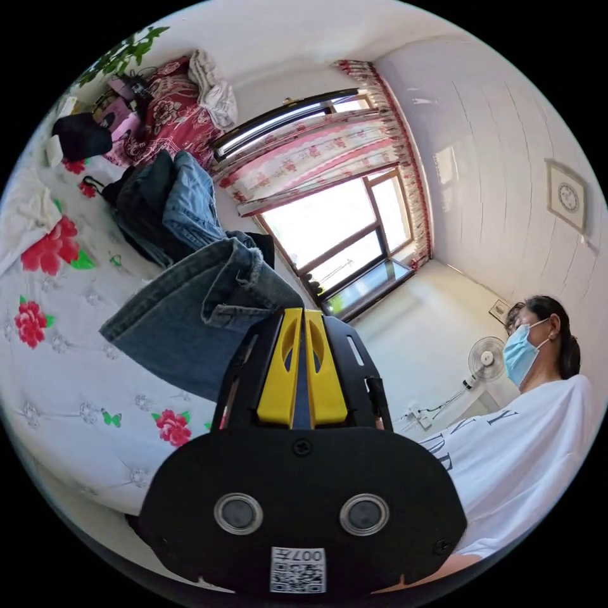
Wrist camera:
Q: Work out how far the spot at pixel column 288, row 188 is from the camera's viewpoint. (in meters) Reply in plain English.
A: 1.66 m from the camera.
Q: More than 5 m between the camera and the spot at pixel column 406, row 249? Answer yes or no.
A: no
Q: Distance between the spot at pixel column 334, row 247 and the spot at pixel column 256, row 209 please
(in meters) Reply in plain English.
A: Around 1.23 m.
